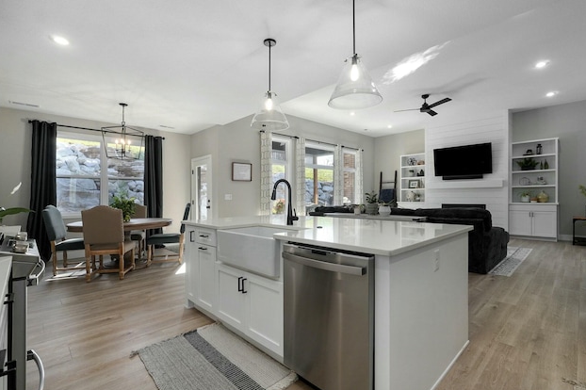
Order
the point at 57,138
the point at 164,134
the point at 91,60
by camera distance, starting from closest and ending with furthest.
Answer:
the point at 91,60
the point at 57,138
the point at 164,134

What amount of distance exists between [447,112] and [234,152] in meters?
5.13

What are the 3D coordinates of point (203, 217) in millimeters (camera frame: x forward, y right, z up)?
(6674, -2079, -511)

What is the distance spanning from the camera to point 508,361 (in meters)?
1.94

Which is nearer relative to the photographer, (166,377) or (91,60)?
(166,377)

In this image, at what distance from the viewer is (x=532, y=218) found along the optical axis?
20.8 ft

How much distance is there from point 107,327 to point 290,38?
3.06 m

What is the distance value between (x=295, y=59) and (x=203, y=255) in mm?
2236

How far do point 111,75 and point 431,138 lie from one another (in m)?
7.36

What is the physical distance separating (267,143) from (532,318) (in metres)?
5.29

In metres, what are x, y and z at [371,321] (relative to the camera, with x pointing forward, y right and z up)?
(1.34, 0.37, -0.59)

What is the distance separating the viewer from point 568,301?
290 cm

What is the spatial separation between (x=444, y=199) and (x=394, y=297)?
23.7ft

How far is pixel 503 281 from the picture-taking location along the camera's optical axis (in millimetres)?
3574

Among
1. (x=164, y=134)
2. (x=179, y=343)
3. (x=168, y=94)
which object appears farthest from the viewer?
(x=164, y=134)

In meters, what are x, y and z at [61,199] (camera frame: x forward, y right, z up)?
(5.36, -4.27, -0.08)

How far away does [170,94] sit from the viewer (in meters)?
4.19

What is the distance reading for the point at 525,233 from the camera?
6457 millimetres

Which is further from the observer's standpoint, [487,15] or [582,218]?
[582,218]

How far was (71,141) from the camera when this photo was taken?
5.43m

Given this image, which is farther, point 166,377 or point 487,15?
point 487,15

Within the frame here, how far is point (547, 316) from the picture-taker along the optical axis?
8.49ft

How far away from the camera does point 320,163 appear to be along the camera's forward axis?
7.99m
